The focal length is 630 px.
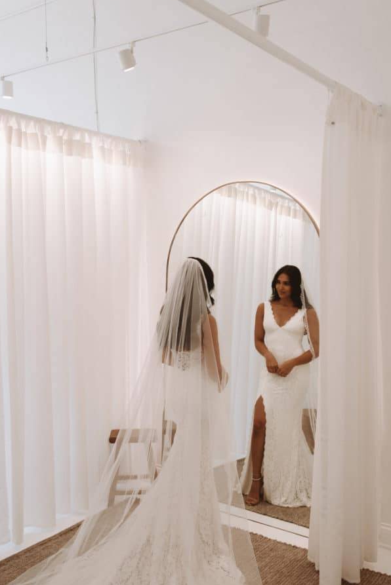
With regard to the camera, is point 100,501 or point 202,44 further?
point 202,44

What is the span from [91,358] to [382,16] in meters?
2.54

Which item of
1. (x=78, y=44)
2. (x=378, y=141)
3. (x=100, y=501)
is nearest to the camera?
(x=100, y=501)

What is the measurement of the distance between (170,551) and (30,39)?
413 cm

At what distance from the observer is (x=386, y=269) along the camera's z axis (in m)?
3.39

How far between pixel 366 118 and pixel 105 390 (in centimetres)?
224

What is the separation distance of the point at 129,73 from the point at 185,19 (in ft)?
1.86

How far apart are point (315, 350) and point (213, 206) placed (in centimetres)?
116

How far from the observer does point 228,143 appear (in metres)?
4.00

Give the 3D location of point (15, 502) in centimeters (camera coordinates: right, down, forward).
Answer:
(-97, 114, 337)

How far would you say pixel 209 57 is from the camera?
13.4 ft

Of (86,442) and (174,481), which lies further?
(86,442)

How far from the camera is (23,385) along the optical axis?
345cm

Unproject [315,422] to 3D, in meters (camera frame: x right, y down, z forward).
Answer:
(0.68, 0.73, 3.54)

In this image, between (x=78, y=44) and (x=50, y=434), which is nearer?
(x=50, y=434)

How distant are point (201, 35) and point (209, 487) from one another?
2.84 m

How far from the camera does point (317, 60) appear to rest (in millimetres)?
3570

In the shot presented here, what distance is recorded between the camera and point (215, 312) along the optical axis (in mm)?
3907

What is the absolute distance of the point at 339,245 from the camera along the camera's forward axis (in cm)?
297

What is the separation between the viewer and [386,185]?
3.37m

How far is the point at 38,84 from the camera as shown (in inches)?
201

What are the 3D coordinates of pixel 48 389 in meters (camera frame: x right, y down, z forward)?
(-0.84, 0.56, 3.58)

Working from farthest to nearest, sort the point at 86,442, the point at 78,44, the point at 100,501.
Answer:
the point at 78,44 > the point at 86,442 > the point at 100,501
